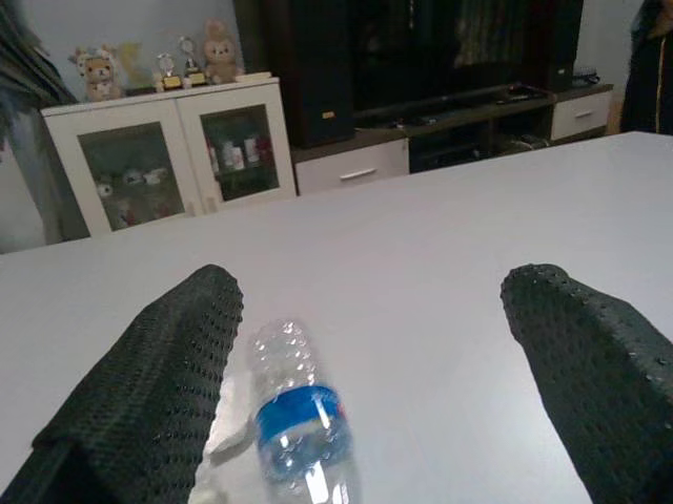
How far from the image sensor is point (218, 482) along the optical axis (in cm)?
22.3

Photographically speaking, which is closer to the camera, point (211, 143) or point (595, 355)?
point (595, 355)

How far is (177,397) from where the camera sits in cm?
6.8

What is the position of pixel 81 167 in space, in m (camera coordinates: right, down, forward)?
(-0.677, -0.222, 1.100)

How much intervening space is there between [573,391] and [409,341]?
266 mm

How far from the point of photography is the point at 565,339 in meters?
0.08

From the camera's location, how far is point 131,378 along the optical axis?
6.1 centimetres

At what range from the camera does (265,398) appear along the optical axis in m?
0.23

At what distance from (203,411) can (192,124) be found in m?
1.26

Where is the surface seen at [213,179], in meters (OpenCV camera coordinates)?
(-0.383, -0.222, 1.283)

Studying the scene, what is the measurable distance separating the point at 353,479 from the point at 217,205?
1.19 metres

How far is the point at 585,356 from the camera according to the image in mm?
74

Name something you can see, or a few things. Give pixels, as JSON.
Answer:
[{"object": "clear bottle", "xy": [297, 415]}]

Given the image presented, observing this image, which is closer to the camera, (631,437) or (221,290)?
(631,437)

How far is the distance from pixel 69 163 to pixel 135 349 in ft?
4.07

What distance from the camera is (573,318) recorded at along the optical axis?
0.08m

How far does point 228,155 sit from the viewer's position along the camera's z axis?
4.311ft
